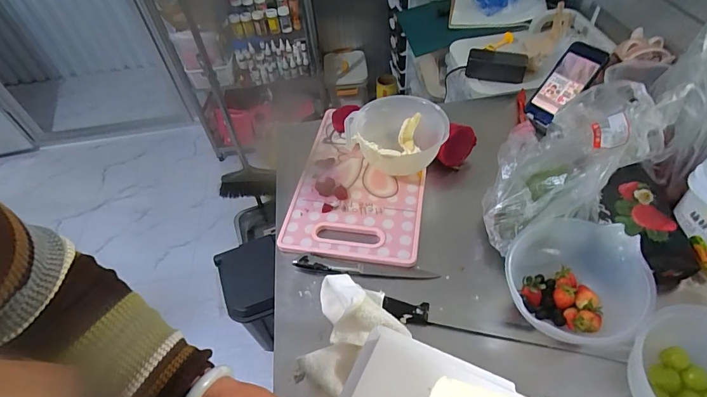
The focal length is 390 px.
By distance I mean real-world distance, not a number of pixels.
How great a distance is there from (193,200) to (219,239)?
10.64 inches

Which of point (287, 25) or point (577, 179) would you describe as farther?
point (287, 25)

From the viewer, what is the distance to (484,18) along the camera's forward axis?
1099 millimetres

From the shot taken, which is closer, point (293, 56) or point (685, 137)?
point (685, 137)

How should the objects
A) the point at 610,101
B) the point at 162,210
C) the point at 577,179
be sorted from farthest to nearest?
1. the point at 162,210
2. the point at 610,101
3. the point at 577,179

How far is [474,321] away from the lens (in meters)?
0.537

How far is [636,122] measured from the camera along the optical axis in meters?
0.455

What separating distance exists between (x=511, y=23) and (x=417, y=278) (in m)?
0.861

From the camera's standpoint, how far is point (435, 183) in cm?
72.4

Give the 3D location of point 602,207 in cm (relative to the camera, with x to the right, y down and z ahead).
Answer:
(36.6, 1.3, 57.0)

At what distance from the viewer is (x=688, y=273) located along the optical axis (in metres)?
0.531

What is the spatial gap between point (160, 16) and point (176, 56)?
143mm

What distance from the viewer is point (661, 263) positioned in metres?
0.530

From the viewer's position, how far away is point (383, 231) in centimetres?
62.2

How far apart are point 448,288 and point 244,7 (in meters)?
1.402

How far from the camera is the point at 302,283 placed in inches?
23.23

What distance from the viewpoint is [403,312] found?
533 millimetres

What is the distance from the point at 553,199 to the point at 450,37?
772 millimetres

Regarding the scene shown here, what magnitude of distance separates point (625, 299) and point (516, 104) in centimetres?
50.3

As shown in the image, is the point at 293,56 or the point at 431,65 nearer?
the point at 431,65

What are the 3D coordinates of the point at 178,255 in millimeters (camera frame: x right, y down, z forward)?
(-680, 221, 1508)

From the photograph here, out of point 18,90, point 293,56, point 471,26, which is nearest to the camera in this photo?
point 471,26

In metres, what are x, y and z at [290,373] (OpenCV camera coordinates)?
(-0.082, 0.229, 0.506)
